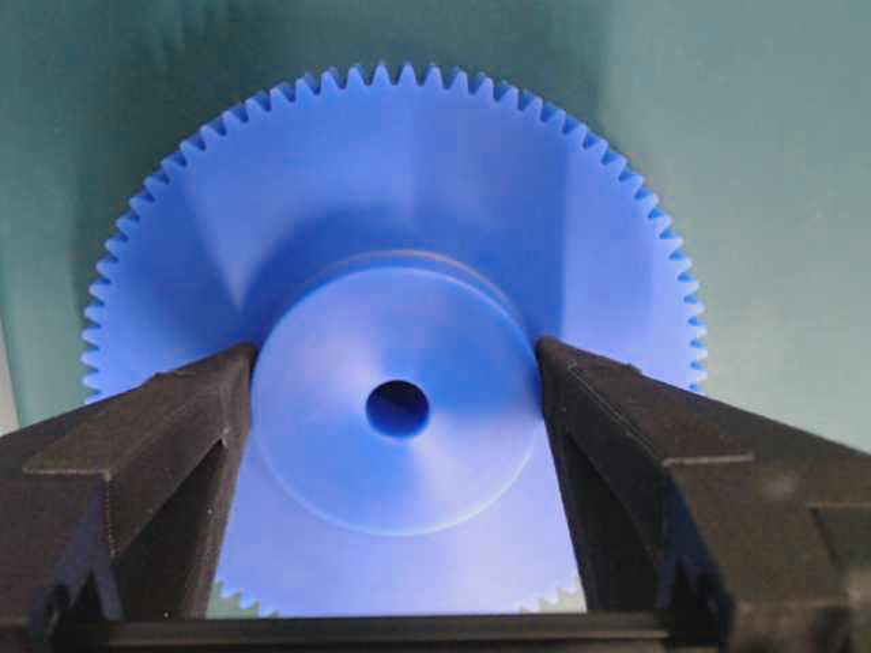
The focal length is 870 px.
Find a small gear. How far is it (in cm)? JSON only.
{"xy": [385, 230], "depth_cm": 16.0}
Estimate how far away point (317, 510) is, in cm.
16.4
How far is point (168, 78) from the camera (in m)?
0.167
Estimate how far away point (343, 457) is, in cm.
16.1
